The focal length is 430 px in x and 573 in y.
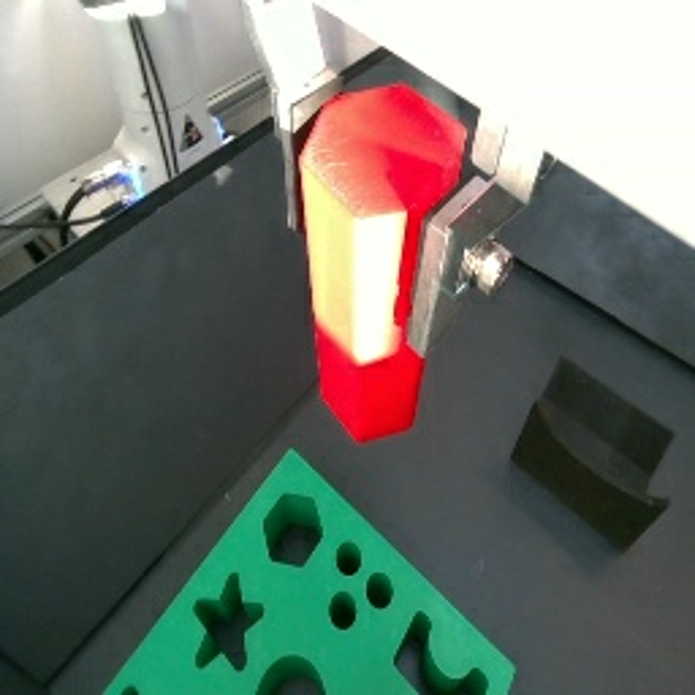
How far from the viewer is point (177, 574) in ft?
1.310

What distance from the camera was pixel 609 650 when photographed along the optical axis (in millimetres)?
362

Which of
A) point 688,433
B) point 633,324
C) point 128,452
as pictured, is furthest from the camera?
point 633,324

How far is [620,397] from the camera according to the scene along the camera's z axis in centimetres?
44.8

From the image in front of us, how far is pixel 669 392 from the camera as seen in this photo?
1.627 ft

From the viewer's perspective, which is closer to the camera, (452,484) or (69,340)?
(69,340)

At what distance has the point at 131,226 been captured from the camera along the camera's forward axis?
405 mm

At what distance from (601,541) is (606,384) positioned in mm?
158

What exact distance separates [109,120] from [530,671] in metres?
0.915

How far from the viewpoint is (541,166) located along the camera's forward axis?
0.312 feet

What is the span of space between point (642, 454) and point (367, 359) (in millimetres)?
432

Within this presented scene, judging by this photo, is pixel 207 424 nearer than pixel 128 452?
No

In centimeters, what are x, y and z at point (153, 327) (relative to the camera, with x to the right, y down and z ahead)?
(-17.8, -1.7, 40.7)

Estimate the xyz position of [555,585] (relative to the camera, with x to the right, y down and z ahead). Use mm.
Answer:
(199, 163, 389)

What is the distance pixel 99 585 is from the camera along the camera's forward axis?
1.227ft

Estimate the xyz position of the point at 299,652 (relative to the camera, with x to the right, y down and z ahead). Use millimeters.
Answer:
(-30, 172, 320)

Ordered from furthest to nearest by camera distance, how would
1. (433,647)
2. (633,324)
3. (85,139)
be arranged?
1. (85,139)
2. (633,324)
3. (433,647)

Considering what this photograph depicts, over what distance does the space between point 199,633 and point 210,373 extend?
0.184 meters

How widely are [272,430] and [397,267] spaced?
1.231ft

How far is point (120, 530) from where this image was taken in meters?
0.385

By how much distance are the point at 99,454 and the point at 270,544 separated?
0.540 feet

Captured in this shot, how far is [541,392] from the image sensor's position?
1.635 ft
